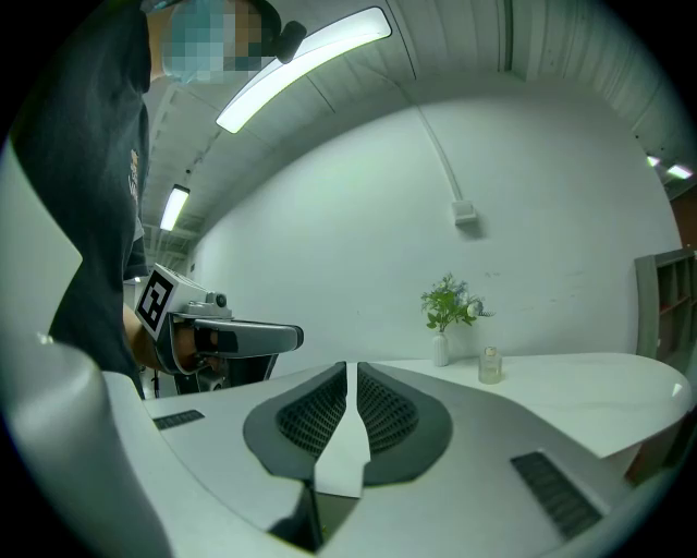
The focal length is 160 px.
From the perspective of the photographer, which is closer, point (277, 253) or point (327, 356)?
point (327, 356)

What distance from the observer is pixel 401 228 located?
735mm

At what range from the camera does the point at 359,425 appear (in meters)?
0.32

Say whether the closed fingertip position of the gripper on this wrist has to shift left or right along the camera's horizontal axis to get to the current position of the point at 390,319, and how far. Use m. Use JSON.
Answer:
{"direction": "right", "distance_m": 0.188}

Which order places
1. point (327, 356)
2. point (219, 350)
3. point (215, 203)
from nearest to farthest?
point (219, 350)
point (327, 356)
point (215, 203)

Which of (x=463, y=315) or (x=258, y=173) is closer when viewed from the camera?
(x=463, y=315)

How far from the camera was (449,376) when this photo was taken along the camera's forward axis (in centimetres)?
45.1

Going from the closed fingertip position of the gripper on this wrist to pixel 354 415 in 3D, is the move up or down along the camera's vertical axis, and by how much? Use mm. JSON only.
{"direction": "down", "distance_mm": 320}

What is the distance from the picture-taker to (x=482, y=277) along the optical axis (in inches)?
21.77

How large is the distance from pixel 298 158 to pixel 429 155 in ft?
3.45

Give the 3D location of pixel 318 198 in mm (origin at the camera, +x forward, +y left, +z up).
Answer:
(1005, 209, 513)

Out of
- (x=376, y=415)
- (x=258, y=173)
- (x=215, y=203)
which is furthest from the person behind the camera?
(x=215, y=203)

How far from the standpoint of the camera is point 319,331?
2.914ft

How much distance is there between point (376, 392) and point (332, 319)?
2.645 ft

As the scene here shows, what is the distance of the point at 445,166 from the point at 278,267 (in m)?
1.18

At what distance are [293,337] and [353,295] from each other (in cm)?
67.7

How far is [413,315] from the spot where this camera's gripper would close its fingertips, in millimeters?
642

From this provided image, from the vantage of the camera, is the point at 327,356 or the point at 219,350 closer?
the point at 219,350

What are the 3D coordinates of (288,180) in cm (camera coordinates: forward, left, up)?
(120.3, 51.9, 80.7)

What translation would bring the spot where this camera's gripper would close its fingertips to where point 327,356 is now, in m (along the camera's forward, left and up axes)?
(0.742, 0.121, -0.386)

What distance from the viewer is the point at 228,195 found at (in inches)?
72.18

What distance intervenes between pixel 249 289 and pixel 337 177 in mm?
1113

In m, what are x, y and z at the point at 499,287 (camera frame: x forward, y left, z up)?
(0.518, -0.588, -0.039)

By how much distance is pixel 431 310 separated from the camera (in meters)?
0.57

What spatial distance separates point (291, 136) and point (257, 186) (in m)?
0.62

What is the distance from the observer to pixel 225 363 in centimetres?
15.6

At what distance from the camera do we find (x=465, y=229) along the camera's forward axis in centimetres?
59.9
